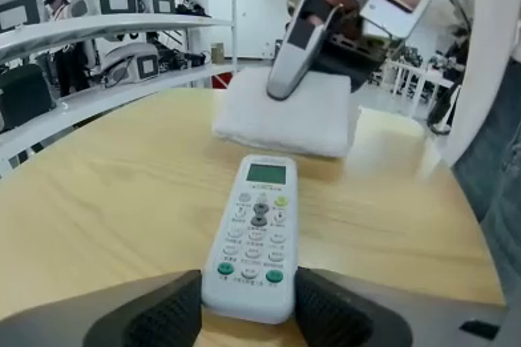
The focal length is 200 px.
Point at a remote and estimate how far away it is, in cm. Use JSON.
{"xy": [253, 233], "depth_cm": 10.6}
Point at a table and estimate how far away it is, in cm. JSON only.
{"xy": [80, 196], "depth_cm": 17.0}
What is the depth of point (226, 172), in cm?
19.6
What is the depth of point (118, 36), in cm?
118.5
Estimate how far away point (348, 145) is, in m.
0.169
